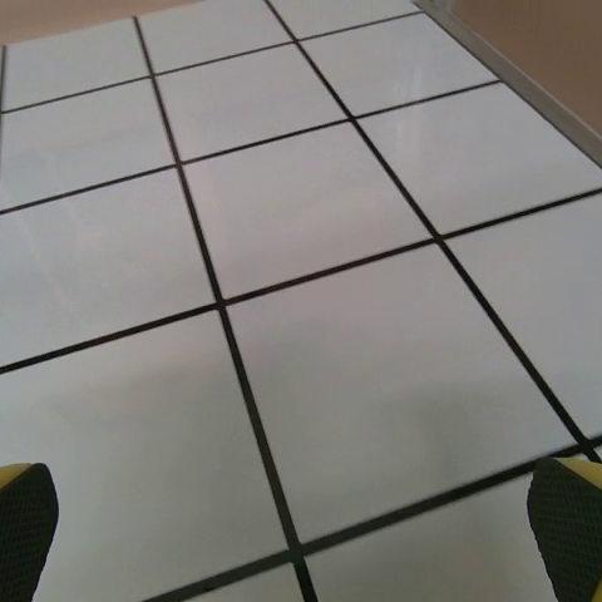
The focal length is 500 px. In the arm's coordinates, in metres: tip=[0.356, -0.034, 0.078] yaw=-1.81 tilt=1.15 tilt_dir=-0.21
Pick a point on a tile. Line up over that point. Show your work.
Tile: at (395, 398)
Going straight down, the gripper lands at: (313, 570)
Error right in the image: about 0.032 m
Error up in the image: about 0.055 m
Image right, in the arm's axes = (cos(yaw), sin(yaw)) = (cos(-1.81), sin(-1.81)) = (-0.237, -0.972)
Image up, in the arm's axes = (-sin(yaw), cos(yaw)) = (0.972, -0.237)
Move = error right * image right + error up * image up = 0.032 * (-0.237, -0.972) + 0.055 * (0.972, -0.237) = (0.046, -0.044) m
New position = tip + move = (0.356, -0.034) + (0.046, -0.044) = (0.402, -0.078) m
Distance to move = sqrt(0.046^2 + (-0.044)^2) = 0.064 m
Lined up to begin with (within 0.02 m)? 0.064 >= 0.02, so no
